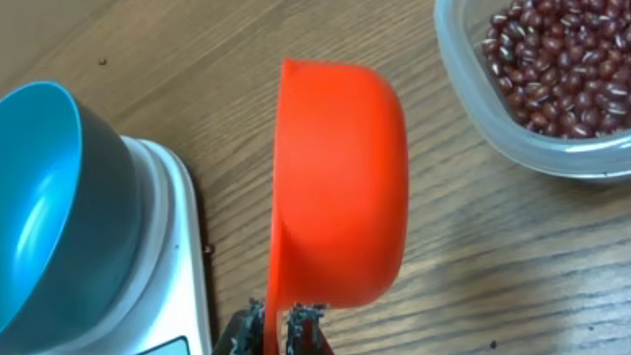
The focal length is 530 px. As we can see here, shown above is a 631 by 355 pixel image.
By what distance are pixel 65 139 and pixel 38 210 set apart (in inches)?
2.33

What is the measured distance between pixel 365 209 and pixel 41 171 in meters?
0.338

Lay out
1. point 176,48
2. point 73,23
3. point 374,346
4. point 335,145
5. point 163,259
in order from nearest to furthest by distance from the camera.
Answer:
1. point 335,145
2. point 374,346
3. point 163,259
4. point 176,48
5. point 73,23

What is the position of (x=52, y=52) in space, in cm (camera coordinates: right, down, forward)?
(-28.8, -13.6, 55.5)

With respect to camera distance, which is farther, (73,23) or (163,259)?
(73,23)

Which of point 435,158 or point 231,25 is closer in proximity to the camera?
point 435,158

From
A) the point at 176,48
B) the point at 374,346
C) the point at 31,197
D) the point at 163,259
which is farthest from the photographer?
the point at 176,48

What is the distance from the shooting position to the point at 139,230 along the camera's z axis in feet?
0.978

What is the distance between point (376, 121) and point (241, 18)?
330 millimetres

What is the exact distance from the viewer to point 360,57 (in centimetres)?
32.6

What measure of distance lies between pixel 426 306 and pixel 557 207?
7.2 centimetres

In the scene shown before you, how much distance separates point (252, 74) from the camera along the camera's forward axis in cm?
37.1

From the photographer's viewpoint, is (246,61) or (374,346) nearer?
(374,346)

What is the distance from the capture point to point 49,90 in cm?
30.5

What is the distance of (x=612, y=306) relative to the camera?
214 millimetres

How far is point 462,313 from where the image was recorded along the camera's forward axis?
0.241 metres

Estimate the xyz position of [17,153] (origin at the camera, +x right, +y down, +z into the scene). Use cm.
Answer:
(-20.7, -1.6, 35.4)

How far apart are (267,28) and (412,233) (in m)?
0.197

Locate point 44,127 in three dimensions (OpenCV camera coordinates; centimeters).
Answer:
(-18.2, -3.3, 34.4)

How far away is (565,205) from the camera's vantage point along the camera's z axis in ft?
0.772

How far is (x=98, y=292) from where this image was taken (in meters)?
0.279

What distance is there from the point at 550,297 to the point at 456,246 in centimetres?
4.5

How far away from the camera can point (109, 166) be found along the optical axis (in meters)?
0.279
